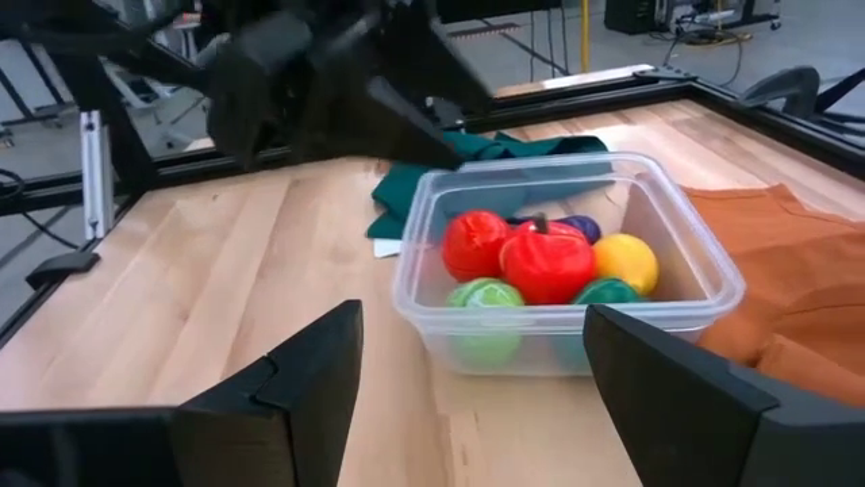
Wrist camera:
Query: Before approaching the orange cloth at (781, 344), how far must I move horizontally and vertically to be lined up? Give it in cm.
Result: right 13.0 cm; down 4.1 cm
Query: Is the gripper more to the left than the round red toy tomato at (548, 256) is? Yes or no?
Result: yes
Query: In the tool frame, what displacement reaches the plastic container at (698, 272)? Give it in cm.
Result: right 13.0 cm; down 3.7 cm; forward 11.6 cm
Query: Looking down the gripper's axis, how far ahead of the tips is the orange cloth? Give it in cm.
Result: 5.4 cm
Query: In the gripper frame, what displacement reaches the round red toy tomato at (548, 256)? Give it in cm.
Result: right 5.8 cm; down 3.9 cm; forward 14.4 cm
